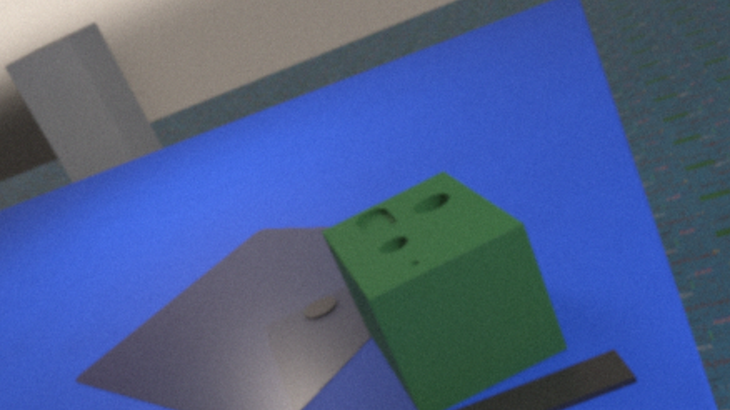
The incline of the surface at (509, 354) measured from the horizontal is 90 deg.
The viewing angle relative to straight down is 70 deg.
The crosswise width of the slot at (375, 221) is 2.0 centimetres.
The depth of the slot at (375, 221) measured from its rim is 0.4 centimetres.
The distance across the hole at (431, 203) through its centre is 2.1 centimetres.
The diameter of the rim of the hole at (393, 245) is 1.6 centimetres.
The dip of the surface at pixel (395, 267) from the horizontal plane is 0 deg.
